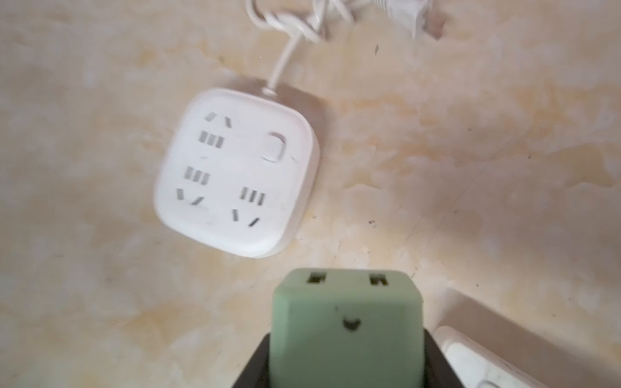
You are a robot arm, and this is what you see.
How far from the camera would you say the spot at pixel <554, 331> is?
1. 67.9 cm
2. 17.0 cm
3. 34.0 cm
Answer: 2
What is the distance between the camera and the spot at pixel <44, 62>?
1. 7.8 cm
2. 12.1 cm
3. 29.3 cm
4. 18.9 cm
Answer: 3
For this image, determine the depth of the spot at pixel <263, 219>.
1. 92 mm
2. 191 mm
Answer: 2
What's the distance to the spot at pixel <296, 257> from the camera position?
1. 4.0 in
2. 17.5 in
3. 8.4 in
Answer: 3
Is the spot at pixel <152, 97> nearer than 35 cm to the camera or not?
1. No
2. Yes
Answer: 2
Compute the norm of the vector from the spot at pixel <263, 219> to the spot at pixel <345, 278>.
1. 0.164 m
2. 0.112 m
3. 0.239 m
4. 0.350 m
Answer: 2
